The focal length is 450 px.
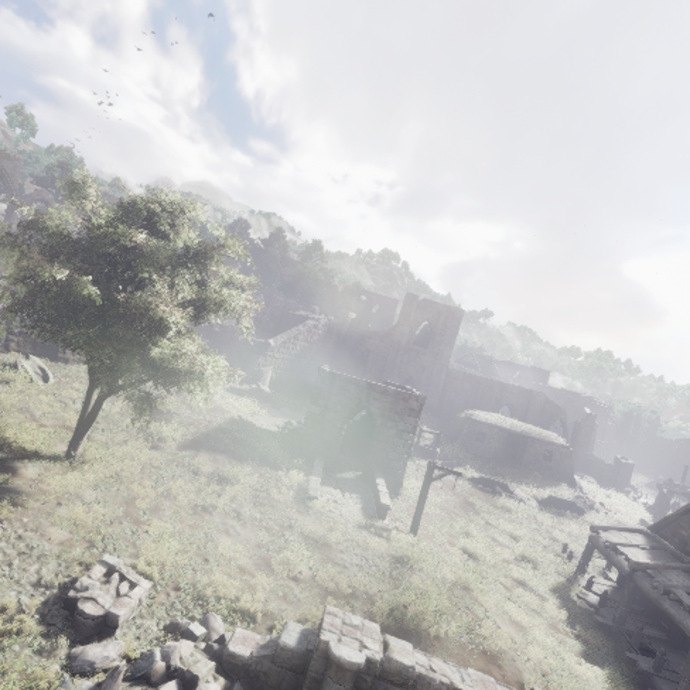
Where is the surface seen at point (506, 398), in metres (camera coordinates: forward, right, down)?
(45.33, 16.08, 5.33)

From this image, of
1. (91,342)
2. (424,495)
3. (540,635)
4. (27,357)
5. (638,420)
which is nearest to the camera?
(91,342)

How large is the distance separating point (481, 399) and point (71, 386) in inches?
1398

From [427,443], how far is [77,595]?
29717mm

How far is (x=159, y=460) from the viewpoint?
18.3 m

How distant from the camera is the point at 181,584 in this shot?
469 inches

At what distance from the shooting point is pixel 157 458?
18.2 m

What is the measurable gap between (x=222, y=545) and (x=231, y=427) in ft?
29.6

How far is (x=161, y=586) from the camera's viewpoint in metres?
11.6

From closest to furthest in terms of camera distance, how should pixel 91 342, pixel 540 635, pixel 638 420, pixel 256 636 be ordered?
pixel 256 636 → pixel 91 342 → pixel 540 635 → pixel 638 420

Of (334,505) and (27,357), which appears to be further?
(27,357)

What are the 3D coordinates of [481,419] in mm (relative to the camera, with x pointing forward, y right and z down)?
(37512, 11218, 6154)

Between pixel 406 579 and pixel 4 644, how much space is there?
1115 centimetres

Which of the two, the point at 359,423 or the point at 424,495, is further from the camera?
the point at 359,423

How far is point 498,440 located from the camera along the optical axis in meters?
37.2

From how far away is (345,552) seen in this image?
1597cm

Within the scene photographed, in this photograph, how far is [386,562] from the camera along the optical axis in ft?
52.1

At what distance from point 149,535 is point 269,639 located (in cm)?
533

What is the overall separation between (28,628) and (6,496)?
485cm

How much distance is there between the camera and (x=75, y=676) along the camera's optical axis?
8.33 meters

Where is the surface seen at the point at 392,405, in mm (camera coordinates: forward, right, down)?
(24667, 2568, 3295)

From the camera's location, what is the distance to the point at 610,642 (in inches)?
685

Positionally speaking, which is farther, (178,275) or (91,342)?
(178,275)
